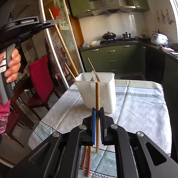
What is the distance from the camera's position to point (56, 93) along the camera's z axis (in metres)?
1.504

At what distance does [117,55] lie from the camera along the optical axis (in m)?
1.595

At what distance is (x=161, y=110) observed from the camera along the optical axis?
0.249 m

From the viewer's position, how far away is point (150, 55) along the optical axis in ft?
3.287

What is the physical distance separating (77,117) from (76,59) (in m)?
1.378

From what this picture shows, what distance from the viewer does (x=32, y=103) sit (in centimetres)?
110.5

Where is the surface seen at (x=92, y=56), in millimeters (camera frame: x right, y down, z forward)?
(72, -691, 1710)

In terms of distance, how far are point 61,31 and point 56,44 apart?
33.9cm

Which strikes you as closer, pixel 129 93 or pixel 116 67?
pixel 129 93

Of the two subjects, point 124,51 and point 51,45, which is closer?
point 51,45

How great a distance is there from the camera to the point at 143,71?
147.1cm

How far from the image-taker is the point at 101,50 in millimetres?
1598

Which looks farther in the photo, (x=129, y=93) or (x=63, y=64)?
(x=63, y=64)

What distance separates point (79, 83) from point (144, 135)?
0.871 feet

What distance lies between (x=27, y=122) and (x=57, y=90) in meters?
1.203

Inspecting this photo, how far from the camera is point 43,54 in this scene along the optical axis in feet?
7.981

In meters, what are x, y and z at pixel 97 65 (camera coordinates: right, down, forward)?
(0.175, -0.527, 1.817)

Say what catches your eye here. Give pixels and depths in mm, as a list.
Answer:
- pale checked tablecloth (138, 109): 300 mm
